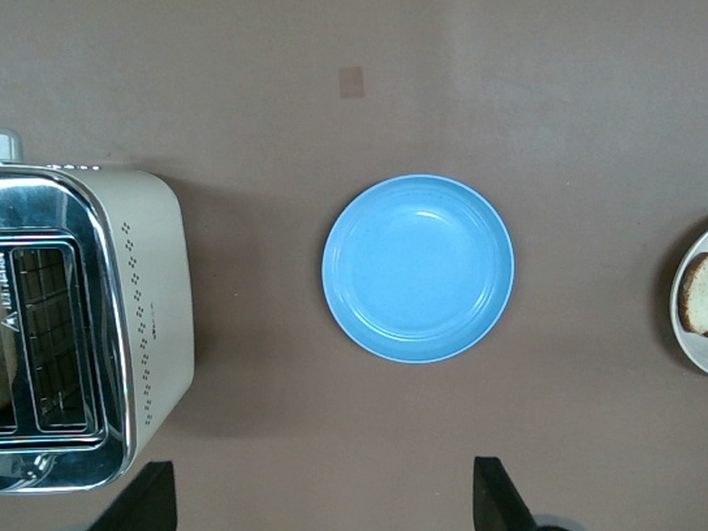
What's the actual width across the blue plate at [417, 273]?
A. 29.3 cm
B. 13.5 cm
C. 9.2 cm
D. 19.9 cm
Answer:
D. 19.9 cm
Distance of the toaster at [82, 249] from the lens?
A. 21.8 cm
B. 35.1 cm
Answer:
B. 35.1 cm
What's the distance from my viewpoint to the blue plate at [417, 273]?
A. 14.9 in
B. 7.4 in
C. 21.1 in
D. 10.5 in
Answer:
C. 21.1 in
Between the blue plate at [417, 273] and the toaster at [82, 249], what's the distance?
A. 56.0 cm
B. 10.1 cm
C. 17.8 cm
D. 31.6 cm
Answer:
D. 31.6 cm
